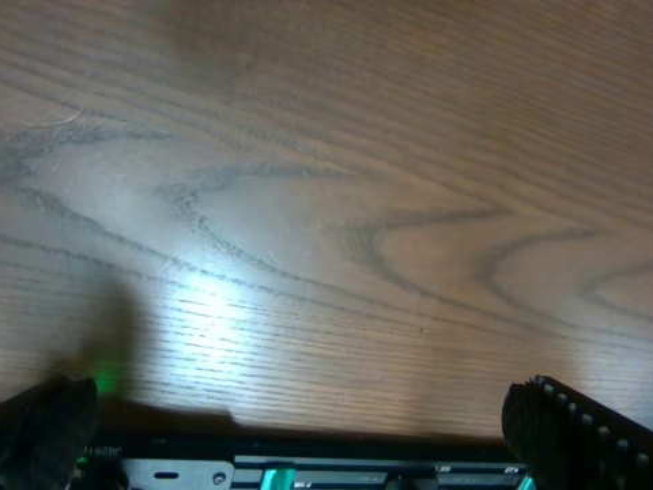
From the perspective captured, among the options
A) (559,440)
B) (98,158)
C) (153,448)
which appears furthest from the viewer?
(153,448)

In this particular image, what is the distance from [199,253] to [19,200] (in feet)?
0.32

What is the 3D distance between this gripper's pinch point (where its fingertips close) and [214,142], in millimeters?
174

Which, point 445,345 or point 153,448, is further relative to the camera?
point 445,345

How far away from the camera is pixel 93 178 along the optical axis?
22.6cm

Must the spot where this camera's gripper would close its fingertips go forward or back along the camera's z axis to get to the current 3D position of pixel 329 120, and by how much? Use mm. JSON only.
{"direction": "forward", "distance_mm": 150}

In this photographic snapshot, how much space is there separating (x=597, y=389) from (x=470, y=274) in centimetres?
19.6

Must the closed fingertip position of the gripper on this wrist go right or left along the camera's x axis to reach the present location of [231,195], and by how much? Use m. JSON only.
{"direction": "left", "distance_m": 0.048}

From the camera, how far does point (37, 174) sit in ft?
0.72

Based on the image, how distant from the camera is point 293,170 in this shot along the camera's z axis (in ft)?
0.82

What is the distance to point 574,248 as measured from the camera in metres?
0.33

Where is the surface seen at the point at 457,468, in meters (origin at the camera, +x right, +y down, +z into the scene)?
(0.108, 0.185, 0.368)

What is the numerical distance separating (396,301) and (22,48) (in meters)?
0.25

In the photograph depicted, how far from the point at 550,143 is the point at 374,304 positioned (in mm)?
152

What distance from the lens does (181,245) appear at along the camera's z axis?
25.3 cm

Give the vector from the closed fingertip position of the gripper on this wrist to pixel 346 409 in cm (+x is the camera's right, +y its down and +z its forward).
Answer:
(2.1, 9.1, 24.2)

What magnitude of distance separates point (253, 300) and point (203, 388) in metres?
0.08

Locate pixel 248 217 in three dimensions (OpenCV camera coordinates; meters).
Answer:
(-0.046, -0.016, 0.256)

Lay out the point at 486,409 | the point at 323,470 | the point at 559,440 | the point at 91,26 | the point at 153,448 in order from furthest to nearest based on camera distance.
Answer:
the point at 486,409 → the point at 323,470 → the point at 153,448 → the point at 91,26 → the point at 559,440

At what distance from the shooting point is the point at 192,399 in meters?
0.30

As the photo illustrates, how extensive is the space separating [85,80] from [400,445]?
33.8cm

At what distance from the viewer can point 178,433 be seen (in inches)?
12.03

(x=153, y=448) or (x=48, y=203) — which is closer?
(x=48, y=203)

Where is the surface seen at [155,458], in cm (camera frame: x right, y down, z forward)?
(-11.0, 13.7, 27.8)

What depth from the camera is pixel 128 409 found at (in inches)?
11.42

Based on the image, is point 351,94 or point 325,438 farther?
point 325,438

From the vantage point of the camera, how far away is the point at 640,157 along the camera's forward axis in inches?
12.10
